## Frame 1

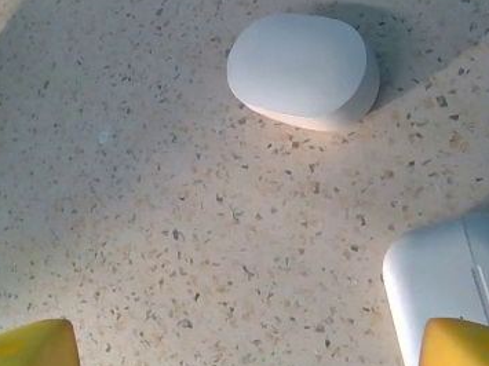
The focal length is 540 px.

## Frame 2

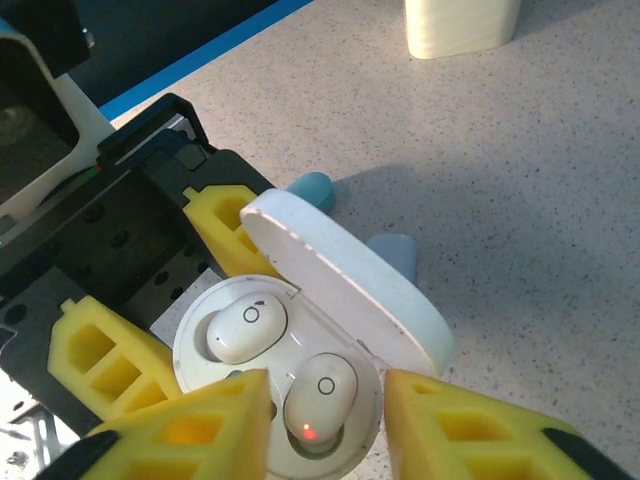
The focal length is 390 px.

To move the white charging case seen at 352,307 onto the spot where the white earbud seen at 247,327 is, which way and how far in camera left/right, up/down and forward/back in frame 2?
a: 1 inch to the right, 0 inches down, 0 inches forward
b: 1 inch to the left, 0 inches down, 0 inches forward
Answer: b
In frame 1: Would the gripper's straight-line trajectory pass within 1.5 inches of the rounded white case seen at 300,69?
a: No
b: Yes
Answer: b
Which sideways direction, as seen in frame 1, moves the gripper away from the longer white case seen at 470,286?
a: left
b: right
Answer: a
